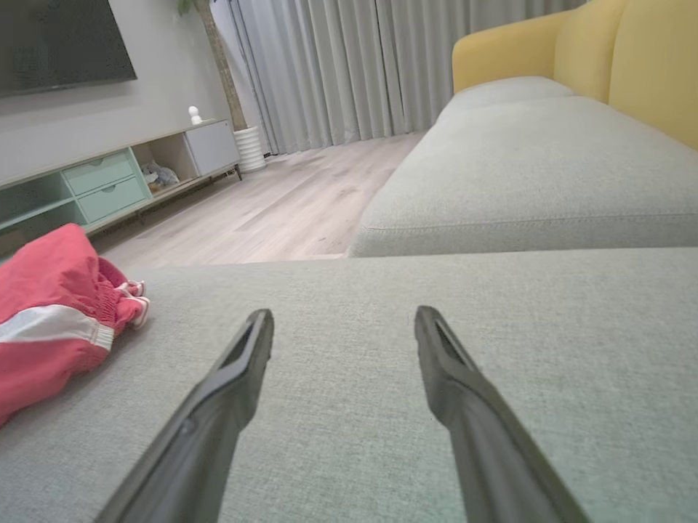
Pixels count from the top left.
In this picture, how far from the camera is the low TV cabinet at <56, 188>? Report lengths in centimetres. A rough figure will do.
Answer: It's about 180 cm away.
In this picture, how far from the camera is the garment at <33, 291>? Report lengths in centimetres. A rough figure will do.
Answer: It's about 29 cm away.
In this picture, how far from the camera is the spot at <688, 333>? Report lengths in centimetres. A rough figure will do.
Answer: It's about 20 cm away.
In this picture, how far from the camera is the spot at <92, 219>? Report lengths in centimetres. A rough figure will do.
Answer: It's about 190 cm away.
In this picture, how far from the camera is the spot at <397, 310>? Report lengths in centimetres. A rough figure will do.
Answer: It's about 27 cm away.
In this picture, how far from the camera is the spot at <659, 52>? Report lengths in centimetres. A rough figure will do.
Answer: It's about 85 cm away.
